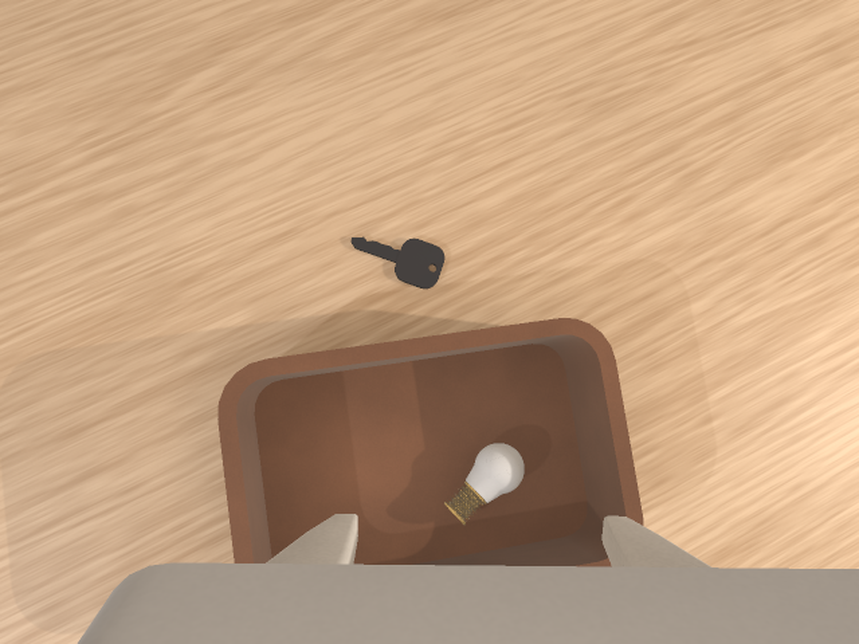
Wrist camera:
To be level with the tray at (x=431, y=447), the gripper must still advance 172 mm.
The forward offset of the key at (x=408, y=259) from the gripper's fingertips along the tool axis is 205 mm.
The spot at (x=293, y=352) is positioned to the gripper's left.
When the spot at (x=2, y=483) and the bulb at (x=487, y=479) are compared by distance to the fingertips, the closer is the bulb at (x=487, y=479).
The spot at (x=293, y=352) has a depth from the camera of 313 mm.
